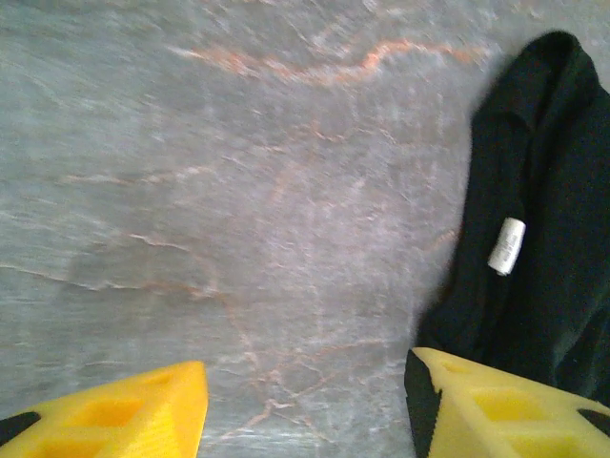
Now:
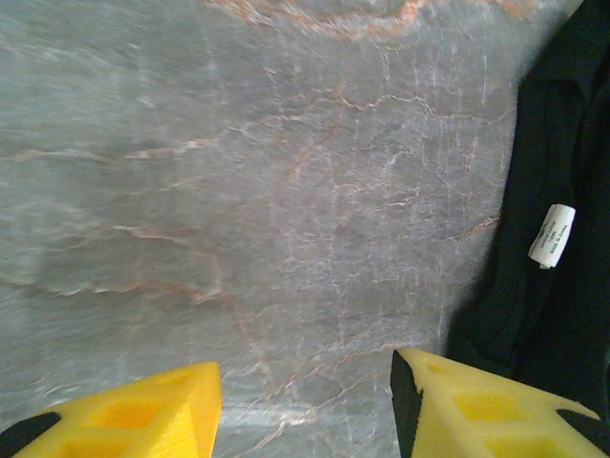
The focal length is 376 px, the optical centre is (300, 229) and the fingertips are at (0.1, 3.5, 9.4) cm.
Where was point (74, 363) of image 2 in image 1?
[96, 345]
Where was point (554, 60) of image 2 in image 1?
[502, 96]
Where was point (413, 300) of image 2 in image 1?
[383, 302]
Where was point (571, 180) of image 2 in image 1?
[521, 197]
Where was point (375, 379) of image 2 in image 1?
[350, 371]
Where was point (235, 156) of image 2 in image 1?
[228, 180]
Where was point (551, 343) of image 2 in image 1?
[510, 341]
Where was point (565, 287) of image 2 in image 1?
[520, 292]
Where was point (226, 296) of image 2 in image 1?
[220, 294]
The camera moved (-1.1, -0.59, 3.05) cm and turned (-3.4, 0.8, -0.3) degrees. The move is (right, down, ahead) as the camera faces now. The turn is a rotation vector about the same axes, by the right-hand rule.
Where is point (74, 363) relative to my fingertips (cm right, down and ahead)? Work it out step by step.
In image 1: (96, 345)
Lens distortion: small
With the camera's turn undone = (96, 345) rotated by (3.4, -0.8, 0.3) degrees = (92, 321)
Shift in y = 321 - 363 = -42 px
Pixels from centre = 321 - 229 = 92 px
Depth = (focal length * move down - pixels from centre * move ahead) / shift = (376 * (-0.59) - 92 * 3.05) / (-42) = (-221.84 - 280.6) / (-42) = -502.44 / (-42) = 12.0 cm
Right of the camera = (x - centre x) * depth / focal length = (74 - 300) * 12.0 / 376 = -7.2 cm
Down from the camera = (y - centre y) * depth / focal length = (363 - 229) * 12.0 / 376 = 4.3 cm
From the fingertips = (right, down, depth) - fingertips = (-7.2, 4.3, 12.0) - (0.1, 3.5, 9.4) = (-7.3, 0.8, 2.6) cm
Between the fingers? no
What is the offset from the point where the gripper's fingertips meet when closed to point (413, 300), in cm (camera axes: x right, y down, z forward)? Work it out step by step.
In image 1: (383, 302)
Lens distortion: small
With the camera's turn undone = (383, 302) rotated by (3.4, -0.8, 0.3) degrees = (376, 279)
Shift in x = 376 - 413 = -37 px
Pixels from centre = 376 - 300 = 76 px
Depth = (focal length * move right - pixels from centre * move ahead) / shift = (376 * (-1.1) - 76 * 3.05) / (-37) = (-413.6 - 231.8) / (-37) = -645.4 / (-37) = 17.4 cm
Right of the camera = (x - centre x) * depth / focal length = (413 - 300) * 17.4 / 376 = 5.2 cm
Down from the camera = (y - centre y) * depth / focal length = (300 - 229) * 17.4 / 376 = 3.3 cm
From the fingertips = (right, down, depth) - fingertips = (5.2, 3.3, 17.4) - (0.1, 3.5, 9.4) = (5.1, -0.2, 8.0) cm
Between the fingers? no
